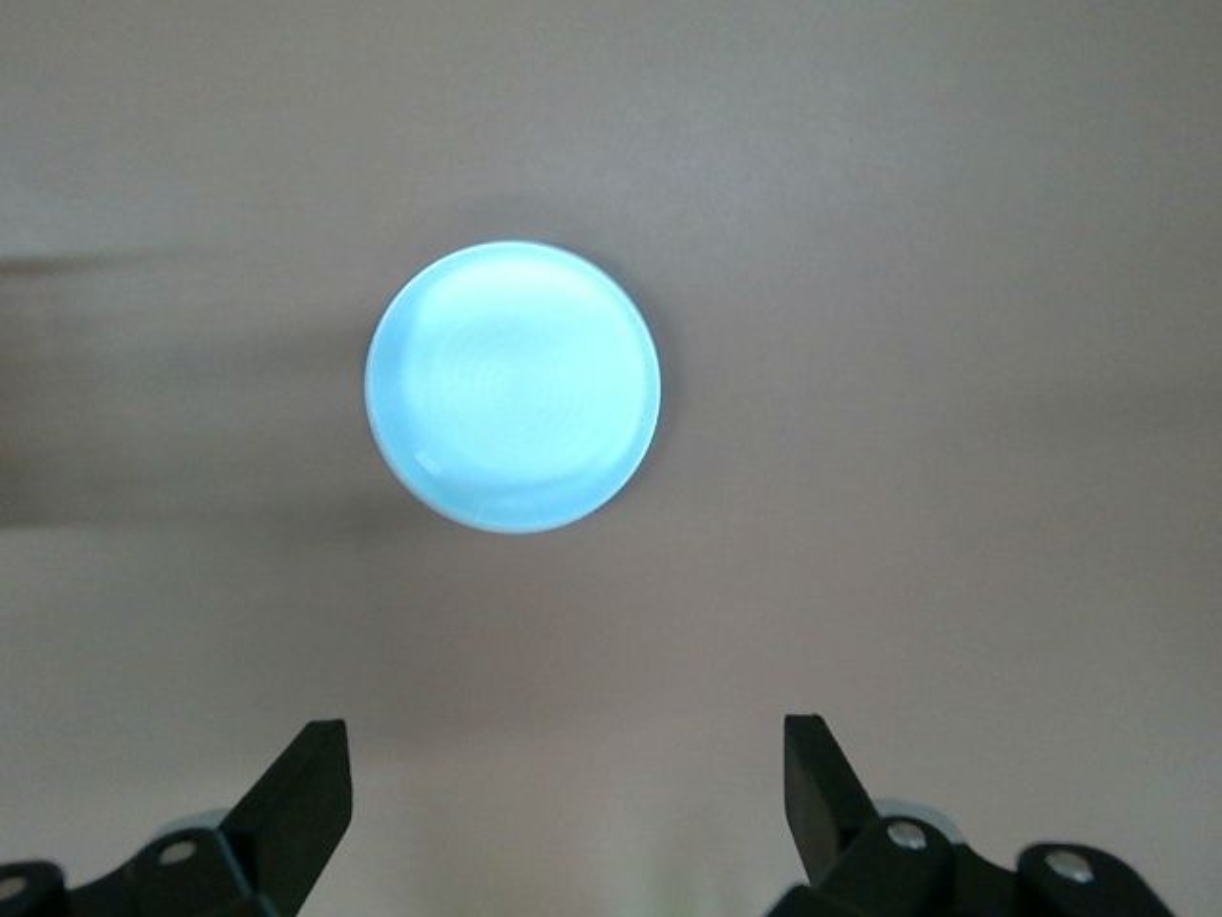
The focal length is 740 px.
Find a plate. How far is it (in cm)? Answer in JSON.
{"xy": [516, 381], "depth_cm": 47.9}
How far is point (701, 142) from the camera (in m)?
0.445
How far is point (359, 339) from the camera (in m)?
0.468
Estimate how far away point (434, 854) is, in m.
0.579
